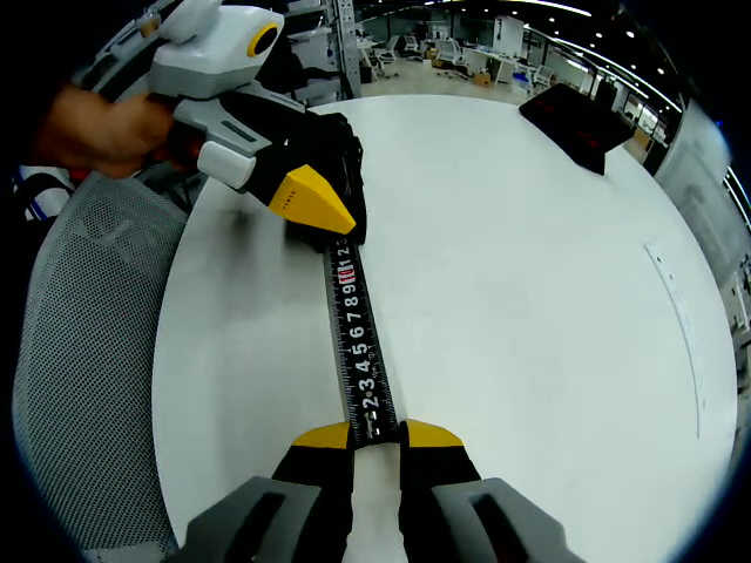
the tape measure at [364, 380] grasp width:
2.1 cm.
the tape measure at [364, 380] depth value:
11.4 cm.
